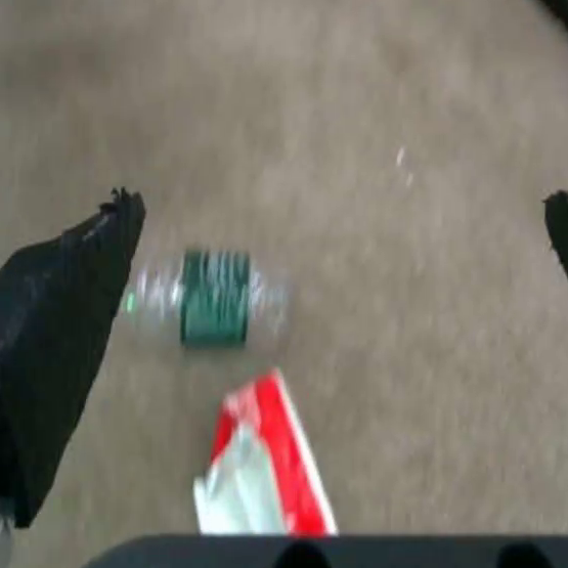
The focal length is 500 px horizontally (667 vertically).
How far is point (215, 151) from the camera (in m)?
0.547
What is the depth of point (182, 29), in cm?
62.2
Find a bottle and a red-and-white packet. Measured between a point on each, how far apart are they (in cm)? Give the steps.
Bottle: at (206, 299), depth ~ 40.6 cm
Red-and-white packet: at (261, 485), depth ~ 37.4 cm
Offset in the image plane ~ 11.1 cm
Depth offset = 40.6 - 37.4 = 3.2 cm
Straight-line distance = sqrt(offset in the image plane**2 + depth offset**2) = sqrt(11.1**2 + 3.2**2) = 11.6 cm
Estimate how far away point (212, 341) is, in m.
0.423
